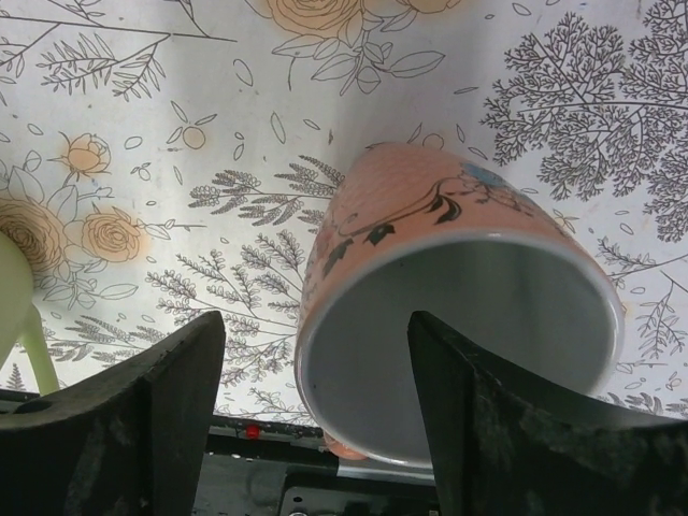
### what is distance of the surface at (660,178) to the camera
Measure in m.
0.207 m

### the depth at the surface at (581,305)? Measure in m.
0.120 m

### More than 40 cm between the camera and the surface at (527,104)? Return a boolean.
False

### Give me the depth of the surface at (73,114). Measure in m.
0.180 m

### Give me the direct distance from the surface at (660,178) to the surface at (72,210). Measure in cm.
25.9 cm

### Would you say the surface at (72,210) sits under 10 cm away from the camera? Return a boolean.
False

